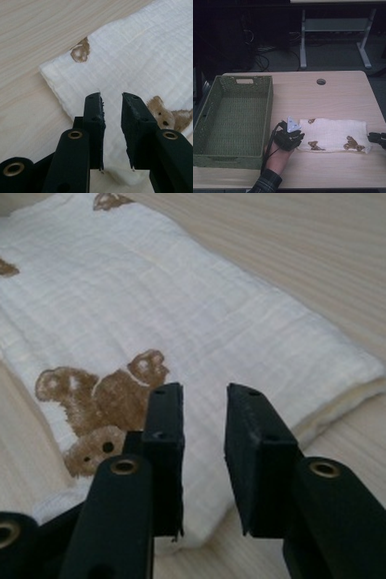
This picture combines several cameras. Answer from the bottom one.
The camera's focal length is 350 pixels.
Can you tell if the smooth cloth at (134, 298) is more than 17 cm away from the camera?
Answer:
yes
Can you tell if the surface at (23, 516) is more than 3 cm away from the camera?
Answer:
yes
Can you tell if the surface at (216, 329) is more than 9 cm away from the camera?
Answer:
yes
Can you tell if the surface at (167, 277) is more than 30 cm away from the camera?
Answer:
no
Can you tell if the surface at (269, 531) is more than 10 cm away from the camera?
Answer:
no
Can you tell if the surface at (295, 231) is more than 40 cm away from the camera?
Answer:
no
